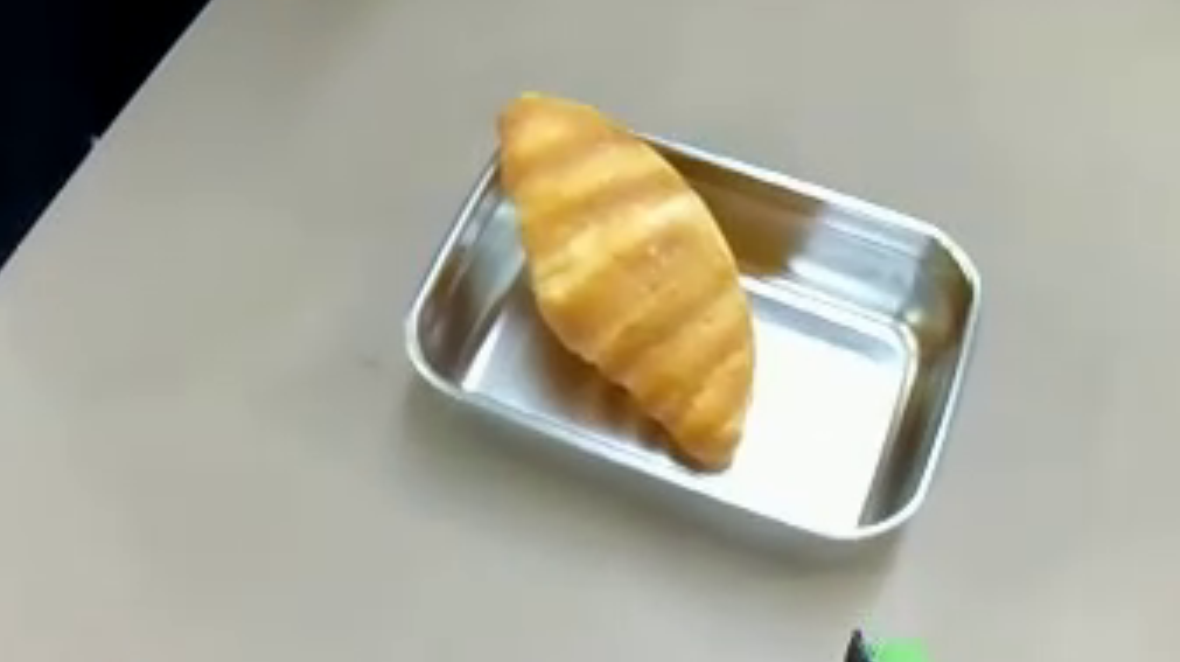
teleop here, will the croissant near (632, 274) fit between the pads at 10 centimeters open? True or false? true
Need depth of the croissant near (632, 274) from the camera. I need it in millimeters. 423
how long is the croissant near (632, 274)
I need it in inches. 4.9
